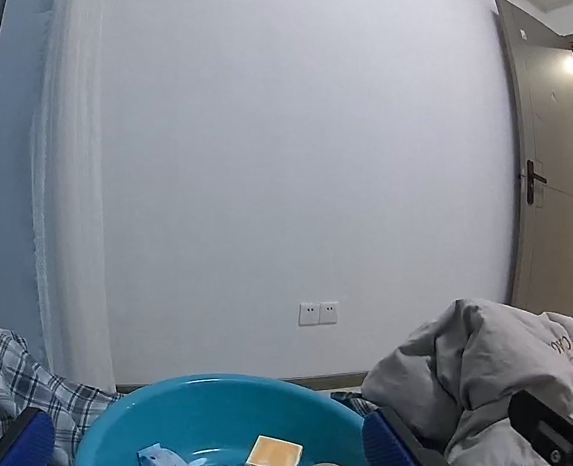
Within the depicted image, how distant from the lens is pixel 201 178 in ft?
4.039

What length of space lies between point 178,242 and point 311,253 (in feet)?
1.602

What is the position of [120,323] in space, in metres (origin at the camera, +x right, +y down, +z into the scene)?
(-0.591, 0.317, 1.208)

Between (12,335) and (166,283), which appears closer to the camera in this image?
(12,335)

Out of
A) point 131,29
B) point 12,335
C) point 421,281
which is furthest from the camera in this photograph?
point 421,281

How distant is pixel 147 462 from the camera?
293mm

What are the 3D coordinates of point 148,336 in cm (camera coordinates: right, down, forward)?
(-49.8, 37.3, 124.7)

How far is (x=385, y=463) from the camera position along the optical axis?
91 millimetres

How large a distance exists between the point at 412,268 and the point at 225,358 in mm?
863

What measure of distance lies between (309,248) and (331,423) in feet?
3.345

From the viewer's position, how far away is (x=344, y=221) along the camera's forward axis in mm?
1406

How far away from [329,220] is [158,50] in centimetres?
86.3

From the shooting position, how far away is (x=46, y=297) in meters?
0.684

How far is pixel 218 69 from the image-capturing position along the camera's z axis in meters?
1.197

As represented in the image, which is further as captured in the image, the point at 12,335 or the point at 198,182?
the point at 198,182

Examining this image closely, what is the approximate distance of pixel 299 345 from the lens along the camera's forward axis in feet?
4.693

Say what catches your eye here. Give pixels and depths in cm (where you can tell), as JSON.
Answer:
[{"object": "blue basin", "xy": [113, 456]}, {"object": "orange-topped box", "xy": [274, 456], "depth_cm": 31.9}]

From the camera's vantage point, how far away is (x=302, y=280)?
1.392 m
